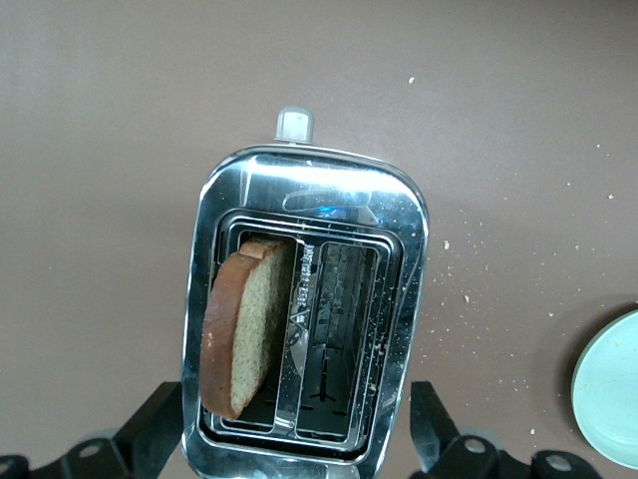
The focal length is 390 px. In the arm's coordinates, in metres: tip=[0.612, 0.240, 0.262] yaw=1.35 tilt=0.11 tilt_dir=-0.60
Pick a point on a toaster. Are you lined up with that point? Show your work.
Toaster: at (304, 309)
Where the gripper would land: (311, 315)
Gap right in the image ≈ -0.004 m
Gap up in the image ≈ 0.004 m
Image right, in the arm's axes = (cos(yaw), sin(yaw)) = (cos(1.35), sin(1.35)) = (0.219, 0.976)
Image up, in the arm's axes = (-sin(yaw), cos(yaw)) = (-0.976, 0.219)
Move = gap right · image right + gap up · image up = -0.004 · (0.219, 0.976) + 0.004 · (-0.976, 0.219) = (-0.005, -0.003) m
Goal = tip + move = (0.612, 0.240) + (-0.005, -0.003) = (0.607, 0.237) m
Length of the move = √((-0.005)² + (-0.003)²) = 0.006 m
Lined up (within 0.02 m)? 0.006 < 0.02, so yes
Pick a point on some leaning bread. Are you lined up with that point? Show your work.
Leaning bread: at (243, 323)
Where the gripper would land: (311, 315)
Gap right in the image ≈ -0.035 m
Gap up in the image ≈ 0.007 m (as if seen from straight overhead; perspective puts the point's pixel below the landing spot)
Image right, in the arm's axes = (cos(yaw), sin(yaw)) = (cos(1.35), sin(1.35)) = (0.219, 0.976)
Image up, in the arm's axes = (-sin(yaw), cos(yaw)) = (-0.976, 0.219)
Move = gap right · image right + gap up · image up = -0.035 · (0.219, 0.976) + 0.007 · (-0.976, 0.219) = (-0.014, -0.033) m
Goal = tip + move = (0.612, 0.240) + (-0.014, -0.033) = (0.598, 0.207) m
Length of the move = √((-0.014)² + (-0.033)²) = 0.036 m
Lined up (within 0.02 m)? 0.036 ≥ 0.02, so no
